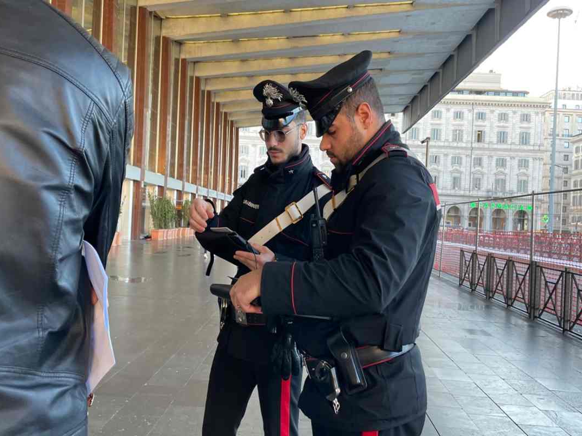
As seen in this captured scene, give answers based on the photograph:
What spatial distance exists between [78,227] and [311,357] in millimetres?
931

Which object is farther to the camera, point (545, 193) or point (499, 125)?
point (499, 125)

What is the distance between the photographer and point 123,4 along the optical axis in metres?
19.9

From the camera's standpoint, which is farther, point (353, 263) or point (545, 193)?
point (545, 193)

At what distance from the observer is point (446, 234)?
14.7 meters

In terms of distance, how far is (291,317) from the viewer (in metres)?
1.69

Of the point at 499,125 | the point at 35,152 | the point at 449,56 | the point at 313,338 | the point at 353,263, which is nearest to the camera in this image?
the point at 35,152

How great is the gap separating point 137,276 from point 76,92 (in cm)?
948

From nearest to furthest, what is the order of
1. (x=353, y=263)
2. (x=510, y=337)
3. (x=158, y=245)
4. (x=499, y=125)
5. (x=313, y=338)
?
(x=353, y=263)
(x=313, y=338)
(x=510, y=337)
(x=158, y=245)
(x=499, y=125)

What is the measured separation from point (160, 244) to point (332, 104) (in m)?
19.2

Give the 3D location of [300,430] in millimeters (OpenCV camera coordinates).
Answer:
(65, 1425, 3402)

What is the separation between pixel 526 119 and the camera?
74.3 m

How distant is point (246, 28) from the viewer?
73.5 feet

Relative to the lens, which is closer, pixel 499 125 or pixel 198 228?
pixel 198 228

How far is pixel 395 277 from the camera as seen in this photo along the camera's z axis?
1.33 m

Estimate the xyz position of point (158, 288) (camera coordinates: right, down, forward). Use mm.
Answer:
(-2252, 1201, 8574)

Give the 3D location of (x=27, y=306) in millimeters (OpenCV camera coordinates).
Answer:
(-502, 168, 956)

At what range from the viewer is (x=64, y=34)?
996 millimetres

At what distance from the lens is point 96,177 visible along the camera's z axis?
1.10m

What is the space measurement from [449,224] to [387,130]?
16825 mm

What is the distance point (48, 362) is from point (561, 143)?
48.3 metres

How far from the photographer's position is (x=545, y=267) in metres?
7.66

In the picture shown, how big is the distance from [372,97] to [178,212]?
24.6 meters
